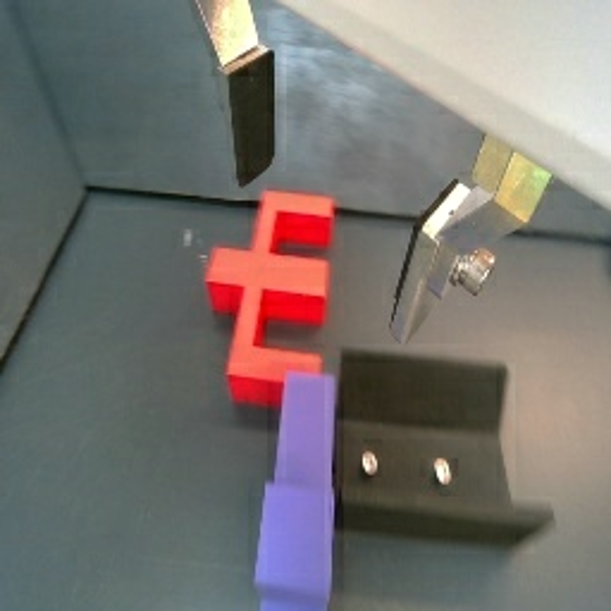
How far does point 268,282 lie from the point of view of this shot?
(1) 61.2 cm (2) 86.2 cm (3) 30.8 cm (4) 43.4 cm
(3) 30.8 cm
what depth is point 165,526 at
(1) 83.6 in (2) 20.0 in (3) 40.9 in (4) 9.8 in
(4) 9.8 in
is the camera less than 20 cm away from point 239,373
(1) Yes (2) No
(2) No
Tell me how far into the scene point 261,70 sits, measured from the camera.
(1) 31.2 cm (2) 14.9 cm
(2) 14.9 cm
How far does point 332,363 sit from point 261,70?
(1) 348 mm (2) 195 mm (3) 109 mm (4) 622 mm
(2) 195 mm
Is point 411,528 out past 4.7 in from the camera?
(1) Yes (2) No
(1) Yes
